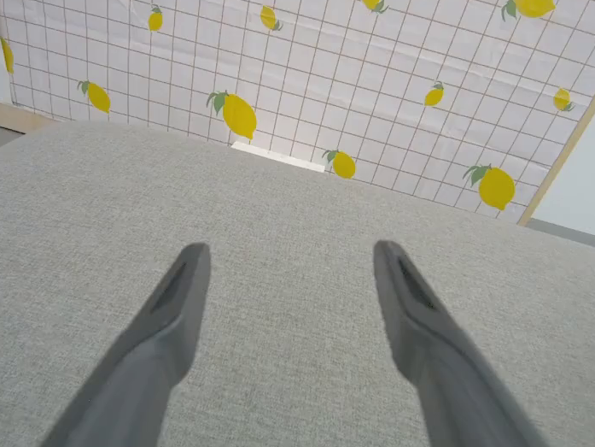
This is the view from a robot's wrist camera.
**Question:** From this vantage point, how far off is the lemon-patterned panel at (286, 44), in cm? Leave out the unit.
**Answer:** 82.5

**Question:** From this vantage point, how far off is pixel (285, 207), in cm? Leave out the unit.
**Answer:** 34.6

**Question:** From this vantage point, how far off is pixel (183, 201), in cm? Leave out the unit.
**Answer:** 32.2

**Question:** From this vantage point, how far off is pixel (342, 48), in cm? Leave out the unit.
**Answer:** 81.6

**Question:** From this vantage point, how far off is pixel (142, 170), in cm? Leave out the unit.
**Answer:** 35.4

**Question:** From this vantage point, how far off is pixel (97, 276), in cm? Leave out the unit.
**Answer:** 24.2

